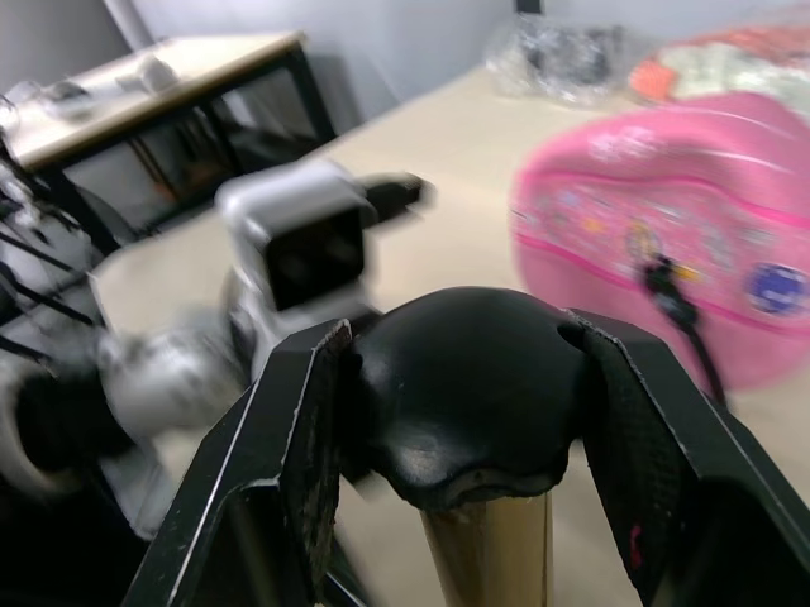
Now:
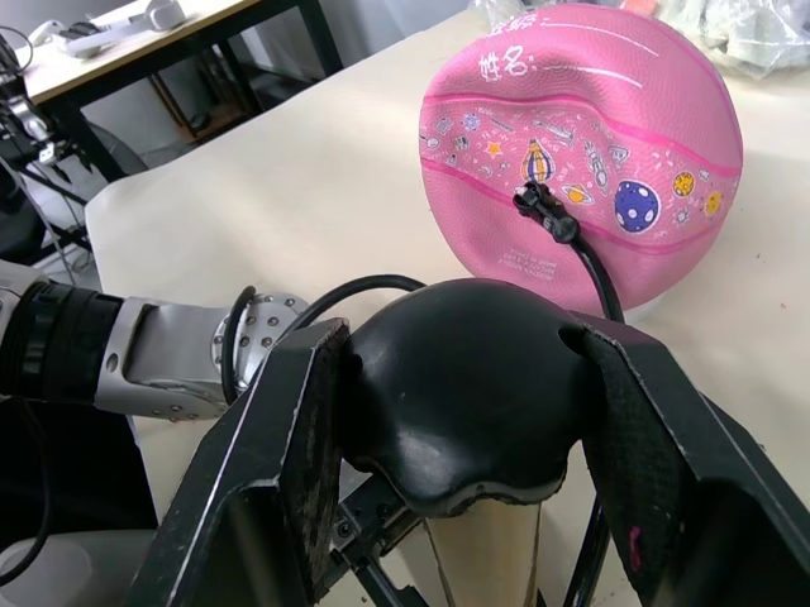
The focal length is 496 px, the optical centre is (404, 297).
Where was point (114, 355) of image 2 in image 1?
hidden
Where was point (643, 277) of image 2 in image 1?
[775, 359]
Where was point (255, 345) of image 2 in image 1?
hidden
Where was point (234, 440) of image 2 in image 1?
on the gripper
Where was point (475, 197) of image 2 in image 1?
[579, 276]
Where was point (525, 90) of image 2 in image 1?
[639, 170]
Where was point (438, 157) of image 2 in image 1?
[536, 234]
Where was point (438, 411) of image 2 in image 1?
on the gripper
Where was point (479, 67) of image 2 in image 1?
[588, 147]
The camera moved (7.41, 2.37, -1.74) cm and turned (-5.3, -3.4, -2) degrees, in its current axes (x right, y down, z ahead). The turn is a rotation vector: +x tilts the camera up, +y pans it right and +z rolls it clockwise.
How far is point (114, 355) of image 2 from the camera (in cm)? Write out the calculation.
Match in image 1: hidden, so can't triangulate
Depth ~ 24.4 cm
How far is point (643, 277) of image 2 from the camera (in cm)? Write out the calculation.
Match in image 1: (775, 359)
Lens distortion: too large to triangulate
Depth ~ 23.6 cm
